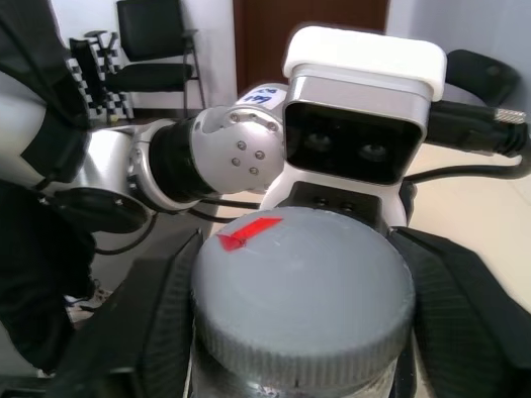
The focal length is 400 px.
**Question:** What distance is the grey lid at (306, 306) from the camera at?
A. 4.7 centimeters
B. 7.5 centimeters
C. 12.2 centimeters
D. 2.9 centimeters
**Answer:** B. 7.5 centimeters

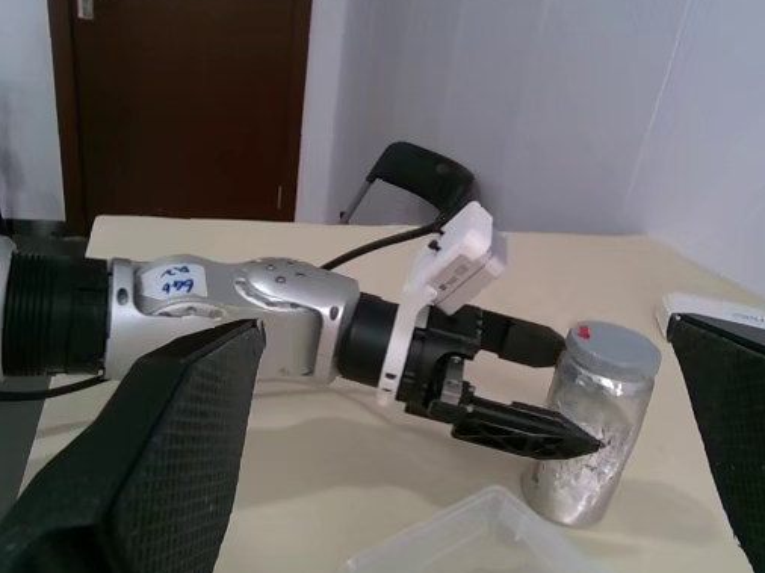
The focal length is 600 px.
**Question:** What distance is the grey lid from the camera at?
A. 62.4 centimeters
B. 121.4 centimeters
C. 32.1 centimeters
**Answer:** C. 32.1 centimeters

